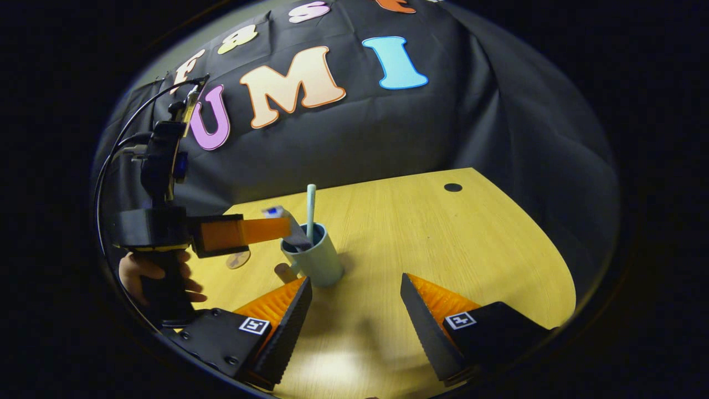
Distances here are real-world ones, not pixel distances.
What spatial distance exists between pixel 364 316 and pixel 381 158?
551 millimetres

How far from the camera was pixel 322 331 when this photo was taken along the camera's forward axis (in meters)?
0.185

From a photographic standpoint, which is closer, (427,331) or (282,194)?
(427,331)

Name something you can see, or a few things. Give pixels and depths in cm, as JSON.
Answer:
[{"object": "wall", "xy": [360, 138], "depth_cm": 57.4}, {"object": "cup", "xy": [318, 263], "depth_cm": 23.8}, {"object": "desk", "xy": [443, 244], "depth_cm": 29.5}]

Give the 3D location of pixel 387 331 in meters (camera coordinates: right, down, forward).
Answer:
(0.041, 0.188, 0.171)

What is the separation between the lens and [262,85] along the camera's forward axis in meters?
0.445

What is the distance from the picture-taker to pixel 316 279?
25.1cm

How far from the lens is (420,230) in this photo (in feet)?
1.137

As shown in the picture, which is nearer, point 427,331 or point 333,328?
point 427,331

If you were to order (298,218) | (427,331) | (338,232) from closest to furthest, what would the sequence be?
(427,331) < (338,232) < (298,218)

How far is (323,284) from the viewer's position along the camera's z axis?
0.853 feet

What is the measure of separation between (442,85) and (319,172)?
0.603 metres

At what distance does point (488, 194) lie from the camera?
39.8cm

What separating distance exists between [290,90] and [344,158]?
360 mm

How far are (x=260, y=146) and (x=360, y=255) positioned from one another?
23.10 inches

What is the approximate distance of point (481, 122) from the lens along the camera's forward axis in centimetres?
49.3

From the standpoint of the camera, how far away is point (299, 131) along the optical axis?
56.3cm

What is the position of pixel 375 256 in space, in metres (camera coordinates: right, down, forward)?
(0.036, 0.109, 0.310)
